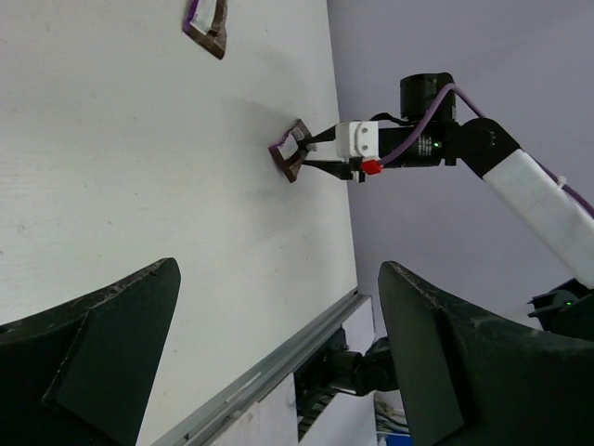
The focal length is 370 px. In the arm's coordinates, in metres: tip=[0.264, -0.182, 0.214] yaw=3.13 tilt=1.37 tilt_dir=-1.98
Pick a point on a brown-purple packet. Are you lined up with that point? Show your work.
Brown-purple packet: pixel (211, 16)
Where the gripper would land if it went straight down: (24, 285)
Error right in the image ≈ 0.124 m
Error up in the image ≈ 0.309 m
Image right, in the arm's axes = (cos(yaw), sin(yaw)) = (cos(3.13), sin(3.13)) = (-1.000, 0.012)
Image up, in the arm's axes = (-sin(yaw), cos(yaw)) = (-0.012, -1.000)
Move = error right · image right + error up · image up = 0.124 · (-1.000, 0.012) + 0.309 · (-0.012, -1.000) = (-0.128, -0.308) m
Goal = tip + move = (0.264, -0.182) + (-0.128, -0.308) = (0.136, -0.490) m
Distance to move = √((-0.128)² + (-0.308)²) = 0.334 m
Lined up (within 0.02 m)? 0.334 ≥ 0.02, so no
